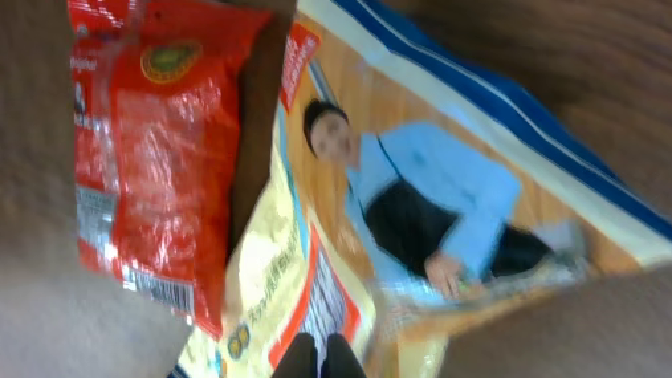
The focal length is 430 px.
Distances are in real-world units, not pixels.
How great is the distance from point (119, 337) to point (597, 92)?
11.36 inches

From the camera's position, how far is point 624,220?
0.365 feet

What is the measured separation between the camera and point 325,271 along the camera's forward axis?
0.139m

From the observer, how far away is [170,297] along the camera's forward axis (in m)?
0.207

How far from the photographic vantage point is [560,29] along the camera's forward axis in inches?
6.09

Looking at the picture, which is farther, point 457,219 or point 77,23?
point 77,23

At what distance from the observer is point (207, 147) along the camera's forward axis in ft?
0.635

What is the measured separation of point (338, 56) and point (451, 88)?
37mm

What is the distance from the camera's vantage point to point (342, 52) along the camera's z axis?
13.9 centimetres

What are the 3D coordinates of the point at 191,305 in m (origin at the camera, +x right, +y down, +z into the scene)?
(-0.071, 0.057, 0.205)

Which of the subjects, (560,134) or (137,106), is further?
(137,106)

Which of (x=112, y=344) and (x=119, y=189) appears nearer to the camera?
(x=119, y=189)

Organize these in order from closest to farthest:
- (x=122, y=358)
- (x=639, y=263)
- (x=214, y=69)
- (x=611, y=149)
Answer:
(x=639, y=263), (x=611, y=149), (x=214, y=69), (x=122, y=358)

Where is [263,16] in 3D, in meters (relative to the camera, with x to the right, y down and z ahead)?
(-0.033, -0.077, 0.193)

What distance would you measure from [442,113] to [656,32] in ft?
0.268

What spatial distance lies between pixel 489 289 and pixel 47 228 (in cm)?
29.4

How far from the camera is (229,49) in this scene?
186 mm

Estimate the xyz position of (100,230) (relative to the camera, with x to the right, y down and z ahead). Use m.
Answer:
(-0.125, 0.022, 0.221)

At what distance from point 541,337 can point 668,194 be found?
68 millimetres

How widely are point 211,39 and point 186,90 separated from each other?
26mm

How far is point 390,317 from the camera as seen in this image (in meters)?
0.123

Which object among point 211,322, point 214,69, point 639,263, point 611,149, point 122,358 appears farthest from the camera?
point 122,358

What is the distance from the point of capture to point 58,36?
0.841 ft
